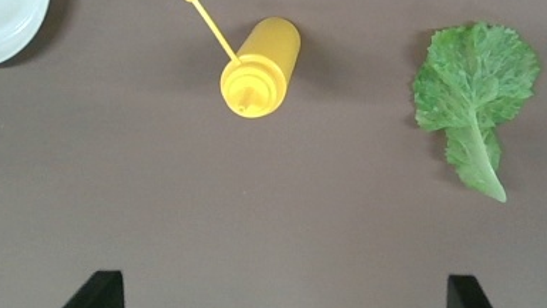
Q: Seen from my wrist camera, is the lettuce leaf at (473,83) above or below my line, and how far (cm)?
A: Just 2 centimetres up.
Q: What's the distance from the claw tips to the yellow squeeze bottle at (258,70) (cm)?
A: Estimated at 24 centimetres.
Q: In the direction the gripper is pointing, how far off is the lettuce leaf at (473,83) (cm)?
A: Something like 35 centimetres.
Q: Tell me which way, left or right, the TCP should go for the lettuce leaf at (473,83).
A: Easy: right.
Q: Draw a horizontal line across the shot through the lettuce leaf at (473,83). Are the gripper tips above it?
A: No.
